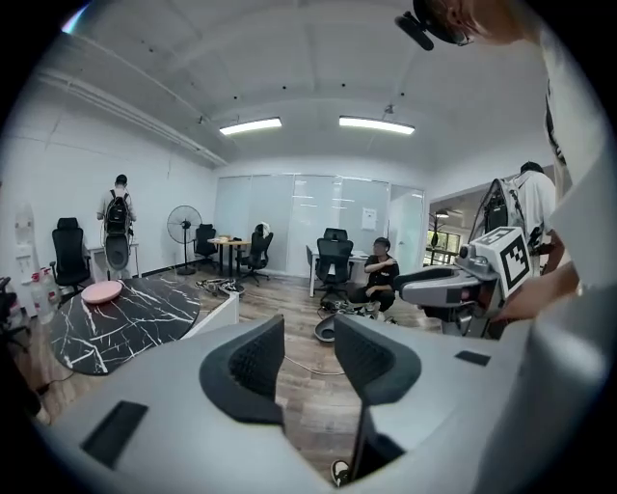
In this image, the depth of the fan at (182, 232) is roughly 241 centimetres.
In this image, the depth of the point at (385, 198) is roughly 292 centimetres.
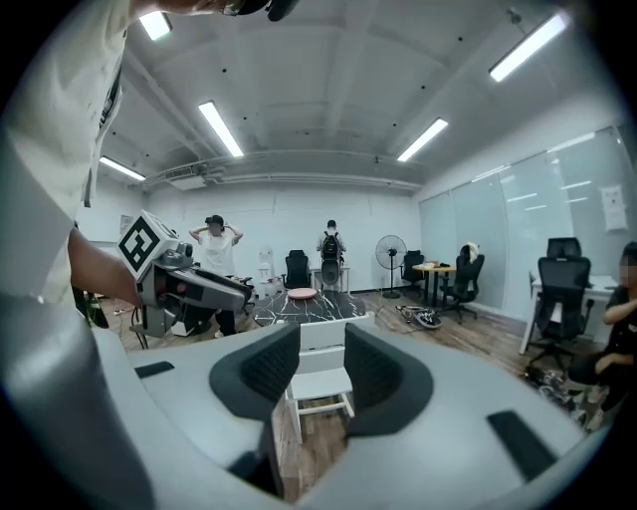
In this image, the depth of the point at (233, 218) is roughly 328 centimetres.
In this image, the depth of the point at (209, 184) is roughly 316 centimetres.
